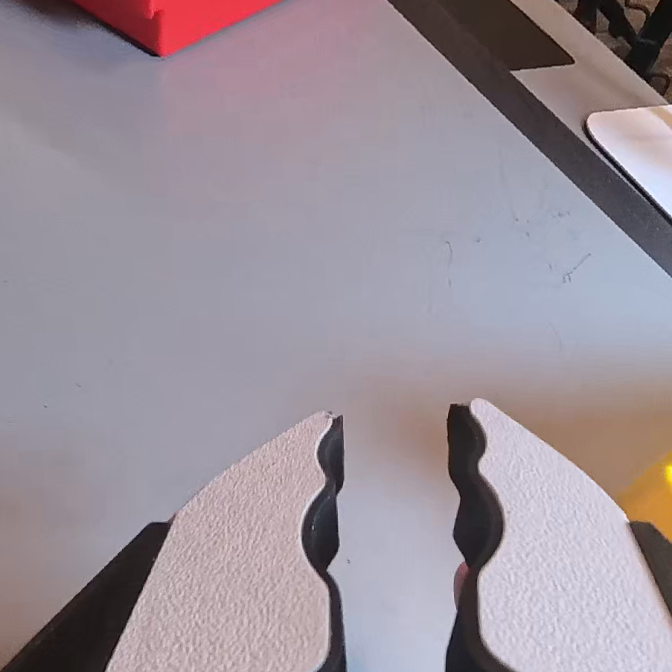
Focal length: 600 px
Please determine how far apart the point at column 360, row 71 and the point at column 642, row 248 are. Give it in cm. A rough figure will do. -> 20
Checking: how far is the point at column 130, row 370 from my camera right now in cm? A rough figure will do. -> 22
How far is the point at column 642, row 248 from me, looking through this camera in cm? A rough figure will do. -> 36
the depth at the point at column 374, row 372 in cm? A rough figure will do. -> 25
